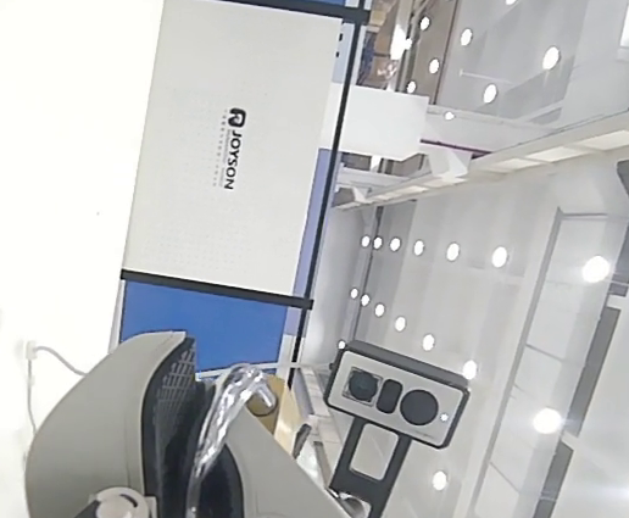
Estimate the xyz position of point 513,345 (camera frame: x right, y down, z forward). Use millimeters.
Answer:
(2911, 1286, 9058)

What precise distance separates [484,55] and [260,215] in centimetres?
866.3

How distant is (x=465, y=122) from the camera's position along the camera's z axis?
1005.3cm

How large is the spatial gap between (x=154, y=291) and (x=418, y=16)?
31.053 feet

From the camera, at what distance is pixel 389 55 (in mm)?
11209

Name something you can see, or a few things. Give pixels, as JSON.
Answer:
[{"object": "silver shackle", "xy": [230, 402]}]

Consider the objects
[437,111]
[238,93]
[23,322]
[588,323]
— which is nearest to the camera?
[23,322]

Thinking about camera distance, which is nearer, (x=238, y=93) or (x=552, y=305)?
(x=238, y=93)

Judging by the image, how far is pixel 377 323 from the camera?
36.775 ft

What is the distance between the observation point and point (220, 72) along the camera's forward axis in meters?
3.054

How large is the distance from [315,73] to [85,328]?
268.0 centimetres

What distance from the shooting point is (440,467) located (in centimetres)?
934.8

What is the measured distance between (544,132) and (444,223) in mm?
2281

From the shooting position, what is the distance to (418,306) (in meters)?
11.010

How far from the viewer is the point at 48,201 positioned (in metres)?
0.411

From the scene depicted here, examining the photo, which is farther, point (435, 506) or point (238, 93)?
point (435, 506)

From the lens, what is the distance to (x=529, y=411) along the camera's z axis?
850.9cm

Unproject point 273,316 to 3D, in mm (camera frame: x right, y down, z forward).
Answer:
(-214, 302, 3178)
